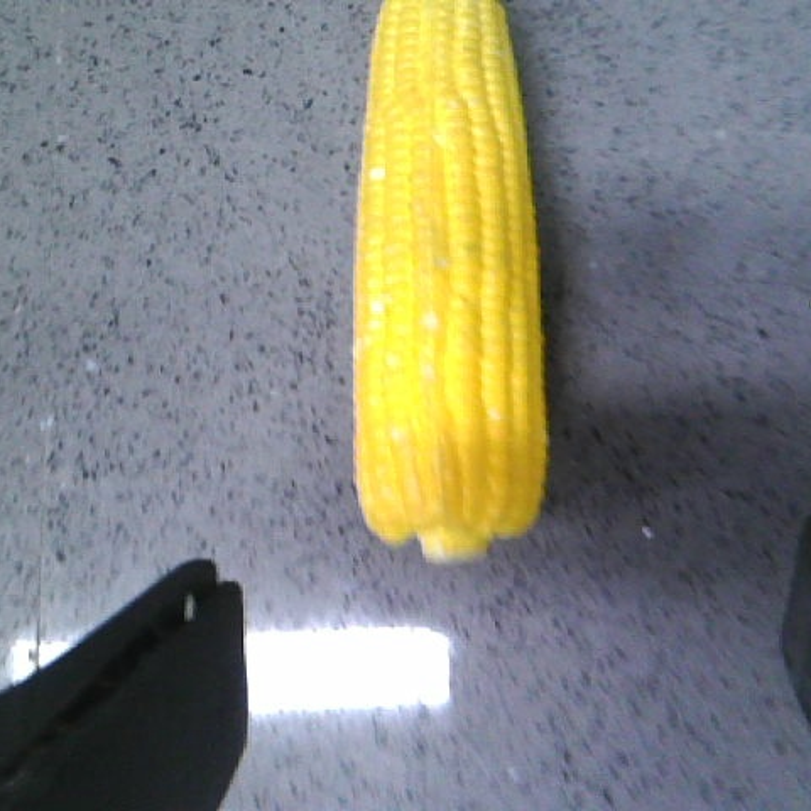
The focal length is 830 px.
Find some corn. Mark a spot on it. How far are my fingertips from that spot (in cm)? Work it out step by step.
Where the fingertips would meet: pixel (516, 614), depth ≈ 11.7 cm
Corn: pixel (448, 288), depth ≈ 20.8 cm
Ahead = object depth − fingertip depth = 20.8 − 11.7 = 9.1 cm
Right of the fingertips ≈ -1.5 cm
Down from the fingertips ≈ -5.6 cm
Distance = √(ahead² + right² + down²) = √(9.1² + (-1.5)² + (-5.6)²) = 10.8 cm
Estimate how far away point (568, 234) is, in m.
0.258
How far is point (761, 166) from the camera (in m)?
0.261
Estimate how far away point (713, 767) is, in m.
0.240
